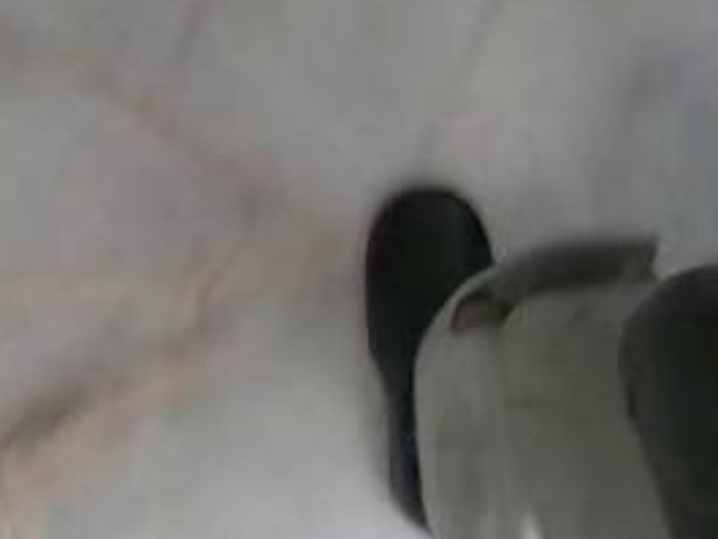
Taking 80 cm as the threshold, is point [678, 109] beyond it from the camera?
(1) No (2) Yes

(1)

Report the depth value at point [277, 518].
(1) 58.9 cm (2) 186.6 cm (3) 86.5 cm (4) 127.1 cm

(1)

What is the true 3D distance from point [673, 209] to point [161, 310]?
(1) 55.6 cm (2) 27.1 cm

(2)

Camera-to-point [39, 532] range?
(1) 56.4 cm (2) 34.8 cm (3) 21.5 cm

(1)

I'd like the distance from the camera to point [161, 310].
(1) 56.0 cm (2) 114.4 cm (3) 233.6 cm

(1)

What's the distance to point [101, 456] from the camera position?
(1) 56.6 cm (2) 28.5 cm

(1)

Point [413, 144] is how far from the camera?
(1) 99.2 cm (2) 57.5 cm (3) 33.3 cm

(2)

